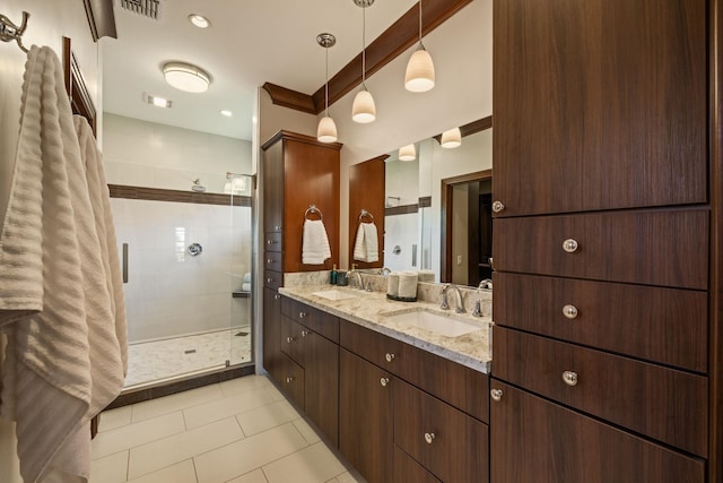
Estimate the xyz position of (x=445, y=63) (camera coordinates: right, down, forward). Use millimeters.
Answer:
(492, -1037, 1767)

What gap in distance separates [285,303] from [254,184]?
1312 mm

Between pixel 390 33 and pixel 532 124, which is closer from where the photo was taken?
pixel 532 124

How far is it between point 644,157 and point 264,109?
9.31 ft

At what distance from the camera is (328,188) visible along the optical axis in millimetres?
2707

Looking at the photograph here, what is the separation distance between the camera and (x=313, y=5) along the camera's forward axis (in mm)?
1838

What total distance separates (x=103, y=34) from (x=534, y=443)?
3189mm

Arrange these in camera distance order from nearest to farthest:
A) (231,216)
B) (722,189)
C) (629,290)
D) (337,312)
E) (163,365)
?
1. (722,189)
2. (629,290)
3. (337,312)
4. (163,365)
5. (231,216)

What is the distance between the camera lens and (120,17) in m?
1.95

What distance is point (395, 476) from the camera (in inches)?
51.0

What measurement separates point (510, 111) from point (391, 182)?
1.34 metres

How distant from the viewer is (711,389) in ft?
1.91

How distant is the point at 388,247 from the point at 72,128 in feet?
5.94

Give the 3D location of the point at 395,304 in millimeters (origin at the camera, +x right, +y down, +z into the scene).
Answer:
(207, 380, 1816)

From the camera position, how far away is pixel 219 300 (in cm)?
398

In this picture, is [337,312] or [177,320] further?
[177,320]

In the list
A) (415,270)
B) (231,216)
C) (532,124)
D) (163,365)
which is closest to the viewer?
(532,124)

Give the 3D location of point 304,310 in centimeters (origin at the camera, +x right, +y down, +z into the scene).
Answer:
(-38, 46, 203)

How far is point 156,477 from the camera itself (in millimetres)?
1620

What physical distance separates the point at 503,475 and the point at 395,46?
2351mm

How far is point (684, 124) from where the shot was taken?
612 mm

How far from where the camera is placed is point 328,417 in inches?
69.5

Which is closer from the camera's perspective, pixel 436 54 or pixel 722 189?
pixel 722 189
